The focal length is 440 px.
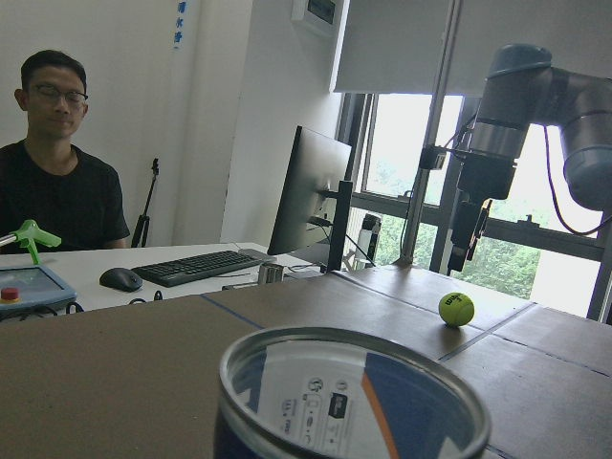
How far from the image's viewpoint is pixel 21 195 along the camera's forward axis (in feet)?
4.281

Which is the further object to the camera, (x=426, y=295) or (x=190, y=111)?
(x=190, y=111)

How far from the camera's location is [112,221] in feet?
4.931

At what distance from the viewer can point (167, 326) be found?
0.651 m

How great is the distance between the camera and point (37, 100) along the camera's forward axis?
1.244 metres

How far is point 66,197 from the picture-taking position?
4.554 ft

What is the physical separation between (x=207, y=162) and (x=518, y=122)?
2.125 metres

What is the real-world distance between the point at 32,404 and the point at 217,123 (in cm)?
219.7

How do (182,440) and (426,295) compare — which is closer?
(182,440)

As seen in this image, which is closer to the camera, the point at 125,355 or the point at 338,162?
the point at 125,355

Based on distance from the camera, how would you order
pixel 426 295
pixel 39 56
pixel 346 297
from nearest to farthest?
pixel 346 297, pixel 426 295, pixel 39 56

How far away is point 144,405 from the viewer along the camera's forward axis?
45.2 cm

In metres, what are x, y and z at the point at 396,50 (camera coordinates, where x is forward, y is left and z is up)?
(2.673, -0.540, 1.094)

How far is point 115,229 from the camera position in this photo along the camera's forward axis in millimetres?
1510

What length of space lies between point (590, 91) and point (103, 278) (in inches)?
40.81

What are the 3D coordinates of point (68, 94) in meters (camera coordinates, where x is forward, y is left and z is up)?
(1.270, 0.681, 0.395)

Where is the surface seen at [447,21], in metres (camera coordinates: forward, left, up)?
(1.323, -0.419, 0.628)

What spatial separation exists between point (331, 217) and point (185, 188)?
4.838 feet

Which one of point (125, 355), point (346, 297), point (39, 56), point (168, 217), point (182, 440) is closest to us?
point (182, 440)

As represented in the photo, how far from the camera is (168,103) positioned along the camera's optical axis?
2538 mm

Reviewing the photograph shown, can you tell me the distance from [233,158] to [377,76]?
1051 millimetres

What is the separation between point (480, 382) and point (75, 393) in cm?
52.5

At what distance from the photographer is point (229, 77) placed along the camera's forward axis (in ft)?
7.918
